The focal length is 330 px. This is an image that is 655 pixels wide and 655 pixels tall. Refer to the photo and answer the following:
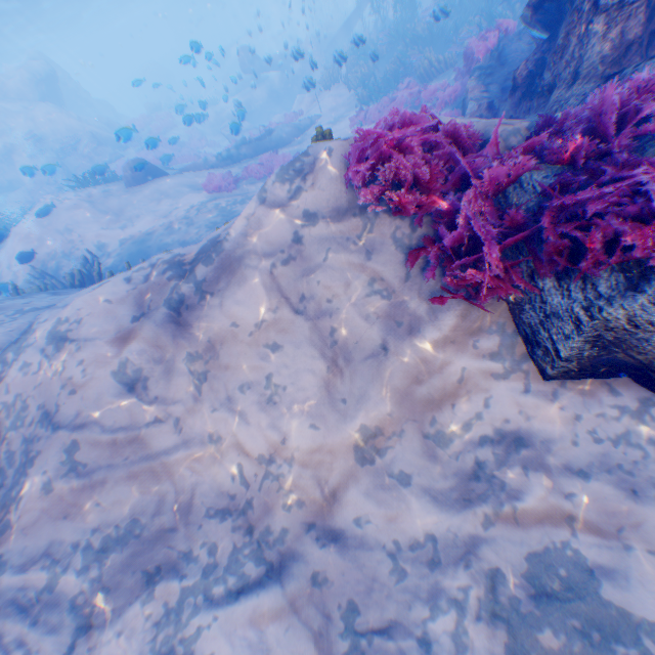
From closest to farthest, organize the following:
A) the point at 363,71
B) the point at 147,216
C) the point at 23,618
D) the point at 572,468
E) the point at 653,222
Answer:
1. the point at 653,222
2. the point at 572,468
3. the point at 23,618
4. the point at 147,216
5. the point at 363,71

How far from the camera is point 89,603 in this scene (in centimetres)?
346

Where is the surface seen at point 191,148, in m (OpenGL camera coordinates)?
(-9.98, 13.14, -24.09)

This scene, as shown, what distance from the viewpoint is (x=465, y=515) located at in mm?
3275

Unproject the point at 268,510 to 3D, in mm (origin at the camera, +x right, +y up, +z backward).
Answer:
(-665, -2065, -3701)

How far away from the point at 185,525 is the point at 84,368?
246 cm

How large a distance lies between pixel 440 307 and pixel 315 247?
1721 mm

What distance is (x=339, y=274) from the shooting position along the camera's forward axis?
13.5 feet

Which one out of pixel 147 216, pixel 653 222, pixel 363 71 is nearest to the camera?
pixel 653 222

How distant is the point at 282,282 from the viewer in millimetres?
4215

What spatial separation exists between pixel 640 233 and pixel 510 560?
3.04 meters

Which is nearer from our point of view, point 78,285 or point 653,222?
point 653,222

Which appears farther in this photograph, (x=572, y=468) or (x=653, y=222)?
(x=572, y=468)

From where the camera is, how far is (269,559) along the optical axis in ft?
11.6

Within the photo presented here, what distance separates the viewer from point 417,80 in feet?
49.8

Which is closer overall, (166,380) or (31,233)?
(166,380)

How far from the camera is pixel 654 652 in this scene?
2.53 metres

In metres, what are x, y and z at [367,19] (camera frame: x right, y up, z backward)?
(3.84, 29.23, -31.12)

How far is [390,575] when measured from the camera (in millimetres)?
3158

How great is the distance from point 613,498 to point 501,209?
3089 millimetres

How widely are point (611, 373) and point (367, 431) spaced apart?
2644 mm

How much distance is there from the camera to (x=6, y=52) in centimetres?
3891

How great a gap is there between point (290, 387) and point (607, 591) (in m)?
3.41
